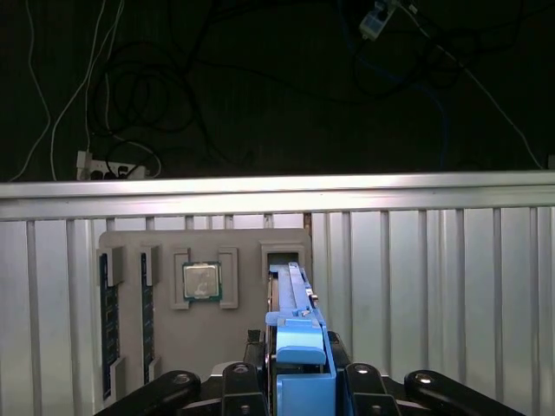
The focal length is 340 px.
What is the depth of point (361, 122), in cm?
117.4
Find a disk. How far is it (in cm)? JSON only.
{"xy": [294, 290], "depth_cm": 18.8}
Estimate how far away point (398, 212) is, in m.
0.35
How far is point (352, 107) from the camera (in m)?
1.17
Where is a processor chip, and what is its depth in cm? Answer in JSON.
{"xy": [201, 282], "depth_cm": 32.8}
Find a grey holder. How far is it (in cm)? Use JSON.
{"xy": [203, 337], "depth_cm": 34.2}
